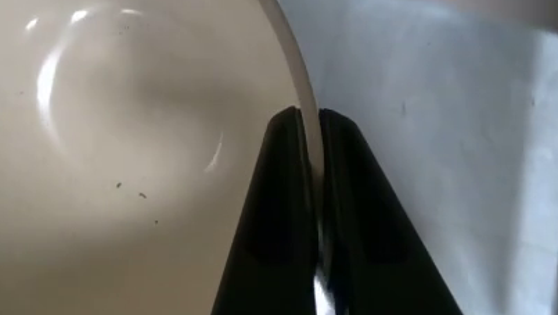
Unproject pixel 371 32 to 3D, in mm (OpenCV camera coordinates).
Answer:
(122, -165, 594)

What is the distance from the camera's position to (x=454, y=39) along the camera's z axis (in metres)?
0.587

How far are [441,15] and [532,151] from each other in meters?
0.215

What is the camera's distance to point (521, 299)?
61.8cm

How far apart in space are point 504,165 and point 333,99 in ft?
0.797

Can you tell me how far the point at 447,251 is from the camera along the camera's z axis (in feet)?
2.031

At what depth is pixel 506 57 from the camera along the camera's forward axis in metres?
0.585

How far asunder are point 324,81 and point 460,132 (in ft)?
0.630

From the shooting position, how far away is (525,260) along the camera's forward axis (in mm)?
611

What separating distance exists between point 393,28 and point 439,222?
267mm

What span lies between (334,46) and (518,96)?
0.817 ft

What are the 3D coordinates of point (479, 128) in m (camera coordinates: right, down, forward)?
(0.264, -0.039, 0.597)

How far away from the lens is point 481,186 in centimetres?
60.5

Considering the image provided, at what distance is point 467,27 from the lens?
0.585 meters

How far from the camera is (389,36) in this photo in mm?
593

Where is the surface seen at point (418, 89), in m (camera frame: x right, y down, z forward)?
(0.184, -0.090, 0.598)

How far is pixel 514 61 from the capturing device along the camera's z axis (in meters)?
0.584
